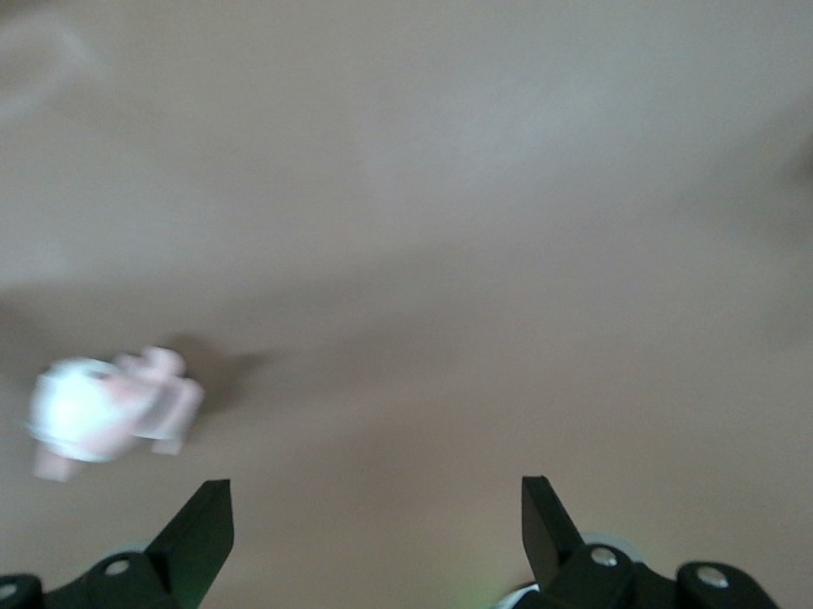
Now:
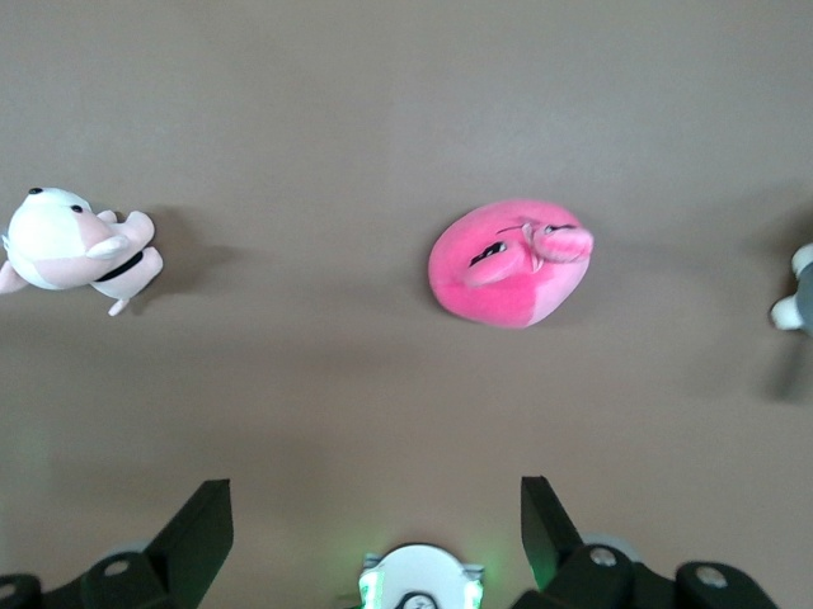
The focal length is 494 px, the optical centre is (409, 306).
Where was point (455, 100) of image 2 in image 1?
[424, 134]
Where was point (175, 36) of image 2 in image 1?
[137, 173]
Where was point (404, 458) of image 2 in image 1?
[498, 498]
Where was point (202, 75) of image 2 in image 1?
[174, 200]
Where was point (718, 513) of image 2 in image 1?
out of view
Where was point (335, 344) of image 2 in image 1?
[391, 410]
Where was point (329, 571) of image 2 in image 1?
out of view
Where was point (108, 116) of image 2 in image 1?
[104, 269]
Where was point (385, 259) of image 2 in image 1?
[411, 313]
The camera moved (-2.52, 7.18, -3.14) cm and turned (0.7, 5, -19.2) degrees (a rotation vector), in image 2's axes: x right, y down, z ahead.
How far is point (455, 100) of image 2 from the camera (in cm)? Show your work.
In image 1: (424, 134)
Lens distortion: small
With the camera's turn undone = (424, 134) rotated by (-0.7, -5, 19.2) degrees = (436, 149)
Disparity in y = 149 − 100 = 49 px
Pixels from centre = 149 − 306 = -157 px
Depth = (focal length × move down − pixels from centre × move ahead) / disparity = (494 × 7.18 − (-157) × (-3.14)) / 49 = (3546.92 − 492.98) / 49 = 3053.94 / 49 = 62.3 cm
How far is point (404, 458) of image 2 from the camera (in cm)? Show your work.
In image 1: (498, 498)
Lens distortion: small
With the camera's turn undone = (498, 498) rotated by (-0.7, -5, 19.2) degrees = (387, 515)
Disparity in y = 515 − 458 = 57 px
Pixels from centre = 515 − 306 = 209 px
Depth = (focal length × move down − pixels from centre × move ahead) / disparity = (494 × 7.18 − 209 × (-3.14)) / 57 = (3546.92 − (-656.26)) / 57 = 4203.18 / 57 = 73.7 cm
